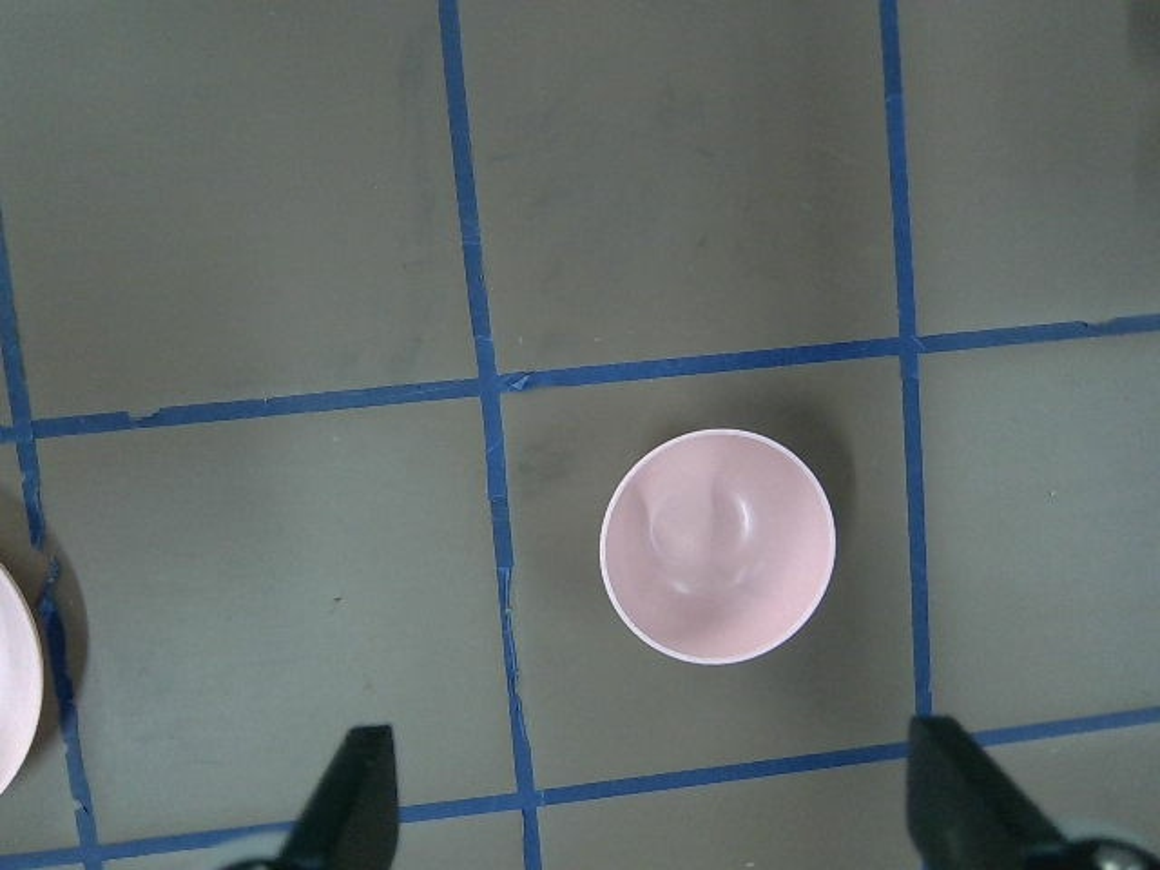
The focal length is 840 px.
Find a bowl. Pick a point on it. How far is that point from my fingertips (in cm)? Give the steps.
Where the fingertips would meet: pixel (646, 740), depth ≈ 16.0 cm
Bowl: pixel (718, 542), depth ≈ 46.8 cm
Ahead = object depth − fingertip depth = 46.8 − 16.0 = 30.8 cm
Right of the fingertips ≈ 6.4 cm
Down from the fingertips ≈ 0.1 cm
Total distance = √(ahead² + right² + down²) = √(30.8² + 6.4² + 0.1²) = 31.5 cm
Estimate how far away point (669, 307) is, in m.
0.455
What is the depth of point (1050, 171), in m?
0.464
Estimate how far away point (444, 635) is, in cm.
46.6
